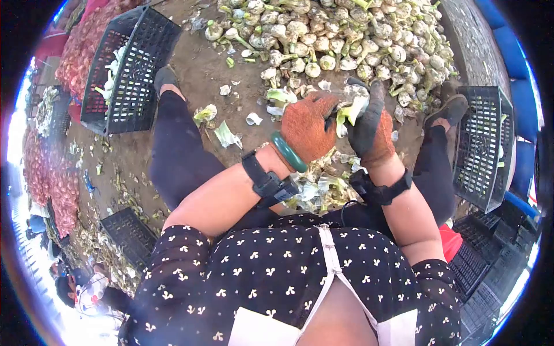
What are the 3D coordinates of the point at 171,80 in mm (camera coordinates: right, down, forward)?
(-361, -305, 463)

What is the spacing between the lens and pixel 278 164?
23.3 cm

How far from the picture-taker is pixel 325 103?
201 millimetres

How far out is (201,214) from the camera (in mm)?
226

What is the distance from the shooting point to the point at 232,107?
21.30 inches

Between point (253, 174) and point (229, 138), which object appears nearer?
point (253, 174)

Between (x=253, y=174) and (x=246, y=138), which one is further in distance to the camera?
(x=246, y=138)

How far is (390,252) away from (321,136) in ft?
0.57

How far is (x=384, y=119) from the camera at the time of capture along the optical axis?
21.0 cm

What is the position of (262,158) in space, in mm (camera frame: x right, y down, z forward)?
(-21, -16, 237)

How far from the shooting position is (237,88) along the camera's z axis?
52.4 cm

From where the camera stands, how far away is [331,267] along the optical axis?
0.527 ft

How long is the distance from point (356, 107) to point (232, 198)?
0.21 meters

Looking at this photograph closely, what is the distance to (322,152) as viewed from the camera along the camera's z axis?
0.23 meters

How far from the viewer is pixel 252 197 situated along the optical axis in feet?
0.79

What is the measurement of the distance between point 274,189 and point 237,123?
374mm

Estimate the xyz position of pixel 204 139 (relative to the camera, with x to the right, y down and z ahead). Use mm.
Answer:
(-248, -107, 556)

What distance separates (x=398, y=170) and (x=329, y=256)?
156mm

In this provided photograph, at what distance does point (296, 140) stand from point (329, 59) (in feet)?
1.34

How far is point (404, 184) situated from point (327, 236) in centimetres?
14.1
